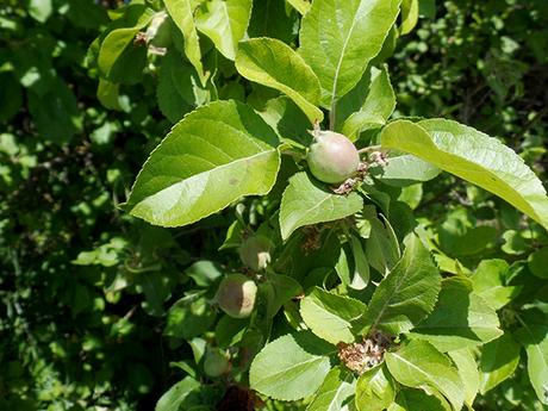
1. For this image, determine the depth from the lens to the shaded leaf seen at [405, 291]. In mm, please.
It's about 414 millimeters away.
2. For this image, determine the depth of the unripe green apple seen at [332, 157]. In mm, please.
It's about 396 millimeters away.
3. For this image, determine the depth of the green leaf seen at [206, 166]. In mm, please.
It's about 396 millimeters away.
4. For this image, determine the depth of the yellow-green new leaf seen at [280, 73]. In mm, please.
It's about 408 millimeters away.
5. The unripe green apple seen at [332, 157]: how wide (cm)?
2.1 centimeters
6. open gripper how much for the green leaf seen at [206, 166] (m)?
That'd be about 0.040 meters.
